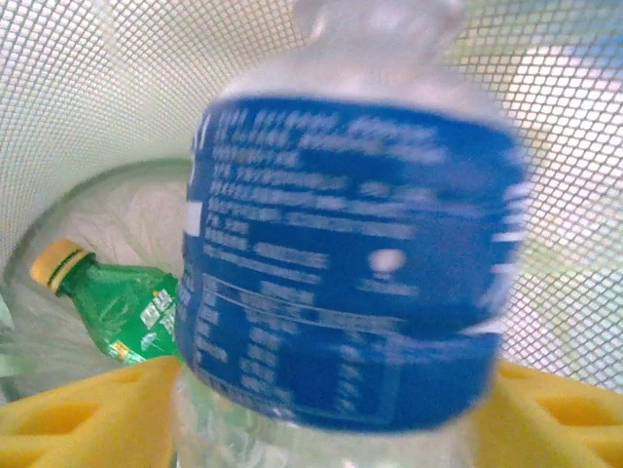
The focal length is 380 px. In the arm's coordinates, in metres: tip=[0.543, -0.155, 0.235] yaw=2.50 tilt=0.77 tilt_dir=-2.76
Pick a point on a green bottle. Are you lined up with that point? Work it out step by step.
Green bottle: pixel (122, 307)
Where the gripper would land, going straight down: (318, 376)
Error right in the picture ≈ -0.045 m
Error up in the picture ≈ 0.017 m
Picture right, in the arm's axes = (cos(yaw), sin(yaw)) = (cos(2.50), sin(2.50)) = (-0.801, 0.598)
Picture up, in the arm's axes = (-sin(yaw), cos(yaw)) = (-0.598, -0.801)
Move = error right · picture right + error up · picture up = -0.045 · (-0.801, 0.598) + 0.017 · (-0.598, -0.801) = (0.026, -0.041) m
Target = tip + move = (0.543, -0.155) + (0.026, -0.041) = (0.569, -0.196) m
Length of the move = √(0.026² + (-0.041)²) = 0.049 m
Lined up (within 0.02 m)? 0.049 ≥ 0.02, so no
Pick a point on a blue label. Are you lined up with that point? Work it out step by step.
Blue label: pixel (350, 253)
Where the gripper would land, going straight down: (318, 376)
Error right in the picture ≈ -0.011 m, after correcting for the viewing angle (in raw pixels, the point is right of the landing spot)
Error up in the picture ≈ 0.025 m
Picture right, in the arm's axes = (cos(yaw), sin(yaw)) = (cos(2.50), sin(2.50)) = (-0.801, 0.598)
Picture up, in the arm's axes = (-sin(yaw), cos(yaw)) = (-0.598, -0.801)
Move = error right · picture right + error up · picture up = -0.011 · (-0.801, 0.598) + 0.025 · (-0.598, -0.801) = (-0.006, -0.027) m
Target = tip + move = (0.543, -0.155) + (-0.006, -0.027) = (0.537, -0.182) m
Length of the move = √((-0.006)² + (-0.027)²) = 0.028 m
Lined up (within 0.02 m)? 0.028 ≥ 0.02, so no
